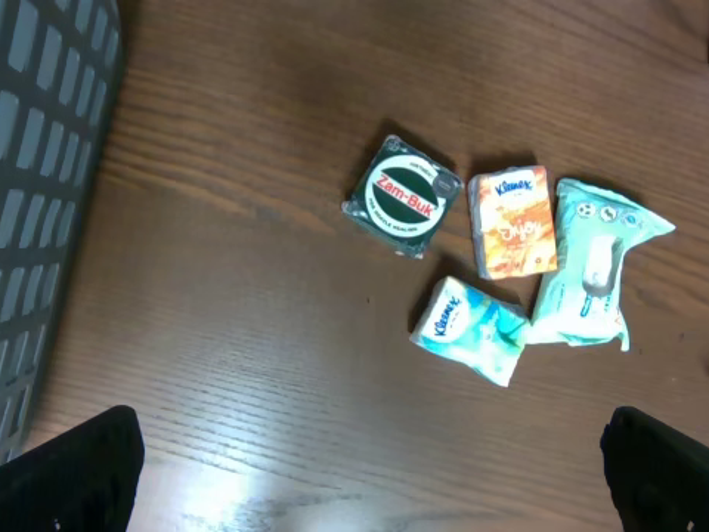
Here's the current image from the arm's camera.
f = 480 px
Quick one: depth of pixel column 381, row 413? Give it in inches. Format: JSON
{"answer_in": 13.7}
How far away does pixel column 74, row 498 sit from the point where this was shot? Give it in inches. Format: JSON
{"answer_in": 3.2}
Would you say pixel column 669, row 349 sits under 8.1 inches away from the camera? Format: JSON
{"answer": false}
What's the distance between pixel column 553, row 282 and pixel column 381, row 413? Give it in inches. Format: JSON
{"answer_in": 6.1}
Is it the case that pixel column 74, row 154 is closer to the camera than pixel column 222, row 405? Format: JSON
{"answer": true}
